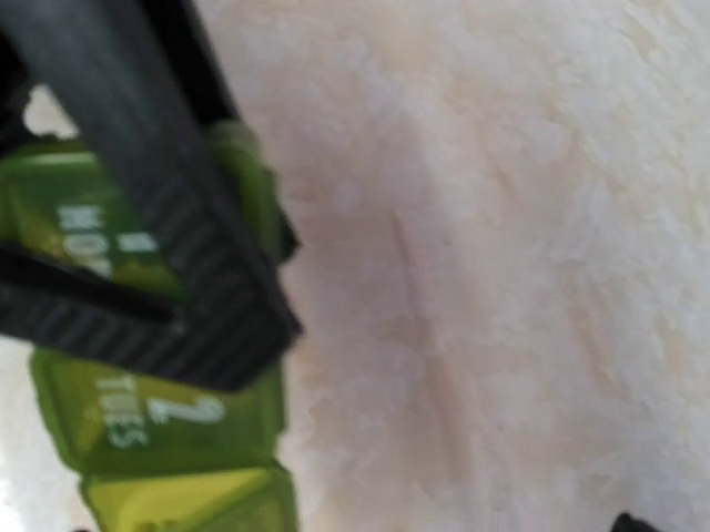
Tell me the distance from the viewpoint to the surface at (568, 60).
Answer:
315 mm
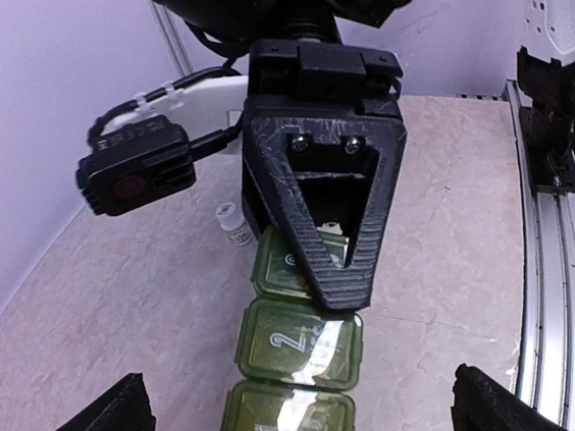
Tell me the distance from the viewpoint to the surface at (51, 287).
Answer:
475 mm
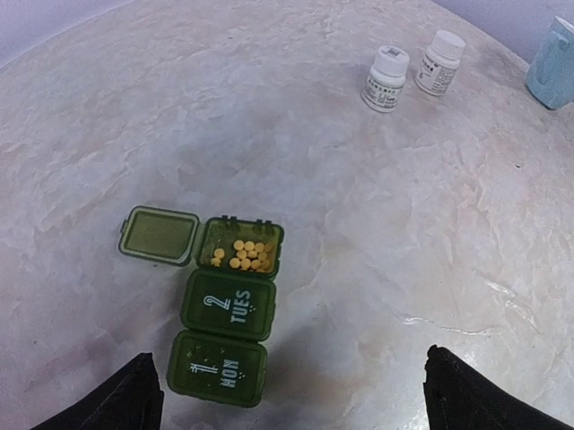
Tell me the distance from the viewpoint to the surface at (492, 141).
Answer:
246 mm
